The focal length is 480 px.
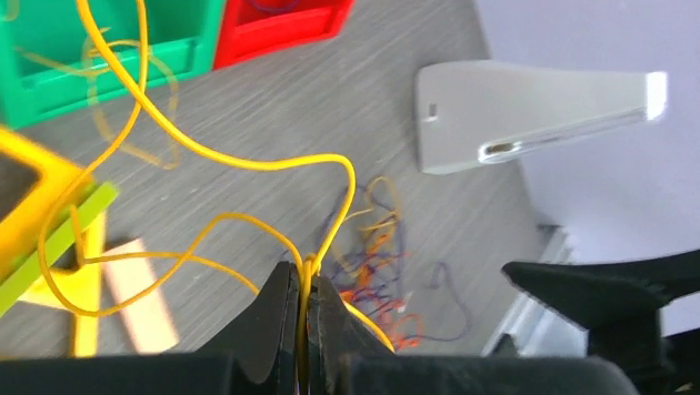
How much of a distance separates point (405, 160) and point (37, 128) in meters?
0.323

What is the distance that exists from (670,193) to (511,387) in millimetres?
704

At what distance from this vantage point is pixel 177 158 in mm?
314

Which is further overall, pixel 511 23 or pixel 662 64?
pixel 511 23

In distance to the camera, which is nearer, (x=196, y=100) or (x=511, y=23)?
(x=196, y=100)

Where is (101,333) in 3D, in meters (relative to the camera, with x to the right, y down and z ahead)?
(-0.153, 0.084, 0.280)

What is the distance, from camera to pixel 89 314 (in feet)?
0.836

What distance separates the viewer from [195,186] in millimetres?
324

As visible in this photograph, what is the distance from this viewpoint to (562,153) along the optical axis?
67.6cm

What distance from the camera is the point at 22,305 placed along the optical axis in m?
0.250

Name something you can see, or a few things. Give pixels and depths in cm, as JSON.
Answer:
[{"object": "green bin", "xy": [109, 90], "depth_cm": 25.1}, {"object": "green brick", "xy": [27, 266], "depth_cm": 21.1}, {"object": "red bin", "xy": [288, 21], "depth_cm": 32.4}]

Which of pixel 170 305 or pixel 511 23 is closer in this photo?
pixel 170 305

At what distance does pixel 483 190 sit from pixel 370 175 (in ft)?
0.661

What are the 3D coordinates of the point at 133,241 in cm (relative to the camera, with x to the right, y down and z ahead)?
(-13.2, 2.7, 28.3)

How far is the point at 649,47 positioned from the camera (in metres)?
0.542

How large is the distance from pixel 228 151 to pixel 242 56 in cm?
6.9

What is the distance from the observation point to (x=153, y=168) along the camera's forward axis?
303 mm

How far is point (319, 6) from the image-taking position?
14.35 inches
